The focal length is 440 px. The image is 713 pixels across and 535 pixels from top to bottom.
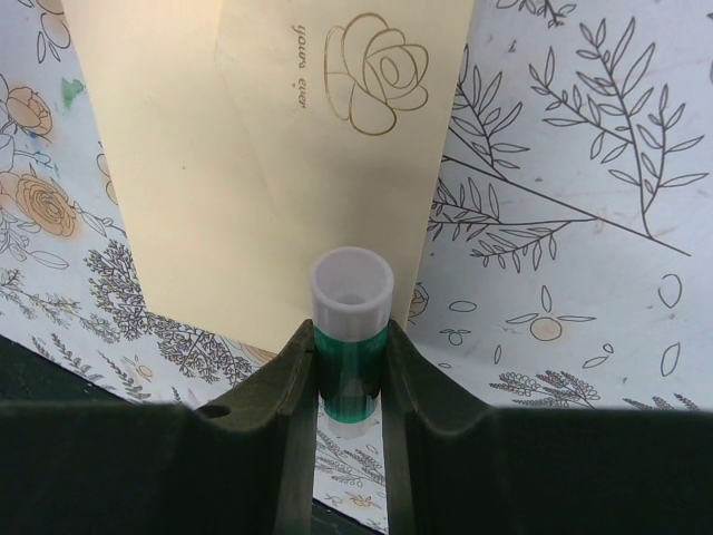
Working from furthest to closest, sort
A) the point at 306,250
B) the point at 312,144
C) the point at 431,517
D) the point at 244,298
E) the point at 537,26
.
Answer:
the point at 244,298 → the point at 306,250 → the point at 312,144 → the point at 537,26 → the point at 431,517

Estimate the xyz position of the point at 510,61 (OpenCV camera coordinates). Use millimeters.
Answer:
(34, -47, 97)

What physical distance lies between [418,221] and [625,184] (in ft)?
0.169

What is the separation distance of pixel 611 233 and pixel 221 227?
0.117m

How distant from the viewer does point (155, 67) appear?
0.123m

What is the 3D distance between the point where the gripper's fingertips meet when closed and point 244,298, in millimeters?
44

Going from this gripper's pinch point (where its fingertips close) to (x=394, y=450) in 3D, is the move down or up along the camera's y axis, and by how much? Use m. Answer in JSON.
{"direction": "down", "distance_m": 0.022}

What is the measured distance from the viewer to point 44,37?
130mm

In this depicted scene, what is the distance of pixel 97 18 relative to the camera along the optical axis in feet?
0.397

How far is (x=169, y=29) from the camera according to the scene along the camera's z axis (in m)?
0.116

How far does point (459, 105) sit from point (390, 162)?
0.074 ft

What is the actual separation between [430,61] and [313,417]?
0.303 ft

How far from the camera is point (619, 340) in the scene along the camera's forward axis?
0.127 metres

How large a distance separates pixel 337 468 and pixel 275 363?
133 mm

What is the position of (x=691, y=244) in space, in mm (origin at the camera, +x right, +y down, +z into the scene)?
(82, -7, 106)

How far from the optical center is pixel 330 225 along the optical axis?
0.133 metres

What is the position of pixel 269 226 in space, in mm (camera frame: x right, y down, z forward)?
(-28, -15, 141)

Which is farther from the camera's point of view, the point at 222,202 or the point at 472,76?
the point at 222,202

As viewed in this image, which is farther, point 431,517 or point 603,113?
point 603,113

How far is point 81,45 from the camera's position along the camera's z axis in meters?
0.127

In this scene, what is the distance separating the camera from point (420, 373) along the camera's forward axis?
0.098 meters

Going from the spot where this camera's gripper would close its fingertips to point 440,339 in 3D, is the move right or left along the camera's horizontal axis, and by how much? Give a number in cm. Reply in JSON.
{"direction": "right", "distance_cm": 3.0}

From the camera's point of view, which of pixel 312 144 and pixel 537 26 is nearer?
pixel 537 26

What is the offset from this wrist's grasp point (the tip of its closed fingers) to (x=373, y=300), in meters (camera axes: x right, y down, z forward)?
(0.005, -0.013, -0.053)

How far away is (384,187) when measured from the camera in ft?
0.398

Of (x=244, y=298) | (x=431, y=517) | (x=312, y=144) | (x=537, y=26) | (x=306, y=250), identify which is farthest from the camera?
(x=244, y=298)

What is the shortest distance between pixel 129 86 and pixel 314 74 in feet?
0.200
